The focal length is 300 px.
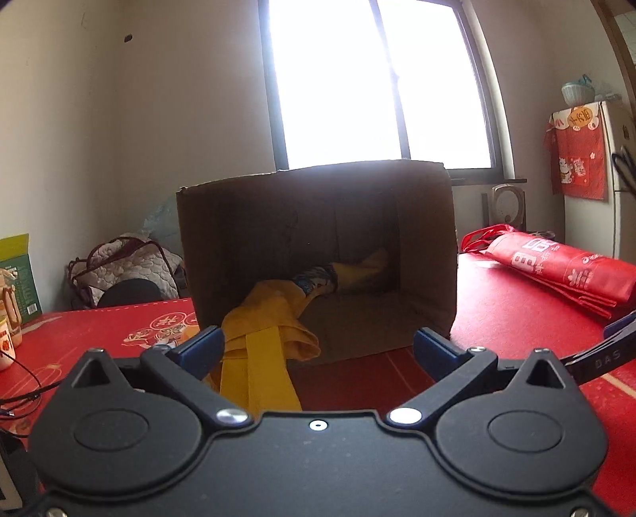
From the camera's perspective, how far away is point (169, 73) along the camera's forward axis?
4.011 feet

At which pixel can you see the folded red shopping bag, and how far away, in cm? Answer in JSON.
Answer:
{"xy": [557, 267], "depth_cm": 35.9}

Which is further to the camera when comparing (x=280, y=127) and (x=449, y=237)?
(x=280, y=127)

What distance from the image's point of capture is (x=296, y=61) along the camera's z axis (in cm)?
140.6

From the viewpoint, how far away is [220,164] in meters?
1.357

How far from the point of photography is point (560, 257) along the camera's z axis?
36.3 cm

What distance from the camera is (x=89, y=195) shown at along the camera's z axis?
104.1 cm

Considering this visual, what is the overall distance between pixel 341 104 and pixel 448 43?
97.7 centimetres

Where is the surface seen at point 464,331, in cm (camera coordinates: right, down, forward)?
(19.0, 9.4, 34.4)

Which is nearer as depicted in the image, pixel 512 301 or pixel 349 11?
pixel 512 301

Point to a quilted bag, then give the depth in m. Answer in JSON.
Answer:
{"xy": [123, 271], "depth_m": 0.919}

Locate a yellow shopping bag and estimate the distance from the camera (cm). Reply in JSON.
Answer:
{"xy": [274, 330], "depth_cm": 26.0}

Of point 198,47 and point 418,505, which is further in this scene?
point 198,47

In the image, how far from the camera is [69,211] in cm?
89.9

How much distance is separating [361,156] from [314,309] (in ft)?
4.437

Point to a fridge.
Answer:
[612, 179]

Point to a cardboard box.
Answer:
(318,191)

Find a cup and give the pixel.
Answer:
[8,338]

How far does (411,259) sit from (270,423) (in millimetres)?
363

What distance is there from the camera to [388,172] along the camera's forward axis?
0.307 m

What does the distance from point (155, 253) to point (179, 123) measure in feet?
2.361

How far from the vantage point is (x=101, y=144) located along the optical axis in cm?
111.4

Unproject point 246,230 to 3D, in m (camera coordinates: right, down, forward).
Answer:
(-0.098, -0.040, 0.398)
